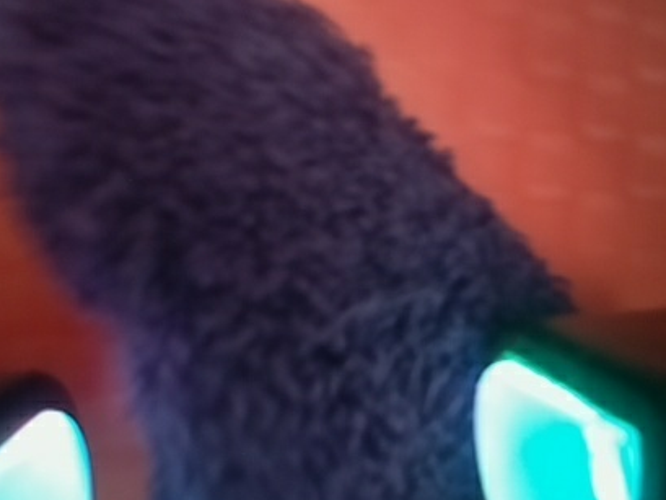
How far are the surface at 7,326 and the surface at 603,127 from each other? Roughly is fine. Estimated: 9cm.
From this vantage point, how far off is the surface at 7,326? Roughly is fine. Somewhere near 6cm.
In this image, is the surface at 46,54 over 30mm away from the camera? yes
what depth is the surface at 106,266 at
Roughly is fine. Somewhere near 6cm.
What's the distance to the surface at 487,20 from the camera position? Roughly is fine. 8cm, roughly.
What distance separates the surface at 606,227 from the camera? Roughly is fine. The camera is 8cm from the surface at 606,227.
